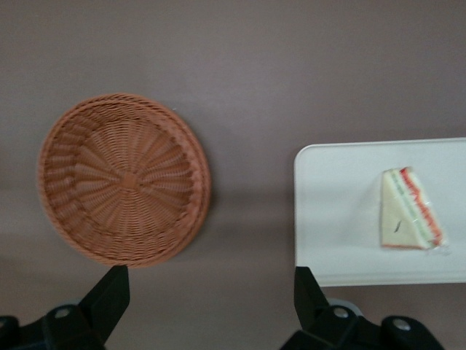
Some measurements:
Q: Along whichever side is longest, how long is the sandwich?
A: 5.6 inches
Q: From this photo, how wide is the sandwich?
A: 3.5 inches
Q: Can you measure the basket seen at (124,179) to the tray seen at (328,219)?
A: 14.8 inches
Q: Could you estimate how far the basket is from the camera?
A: 20.0 inches
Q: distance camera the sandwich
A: 20.0 inches
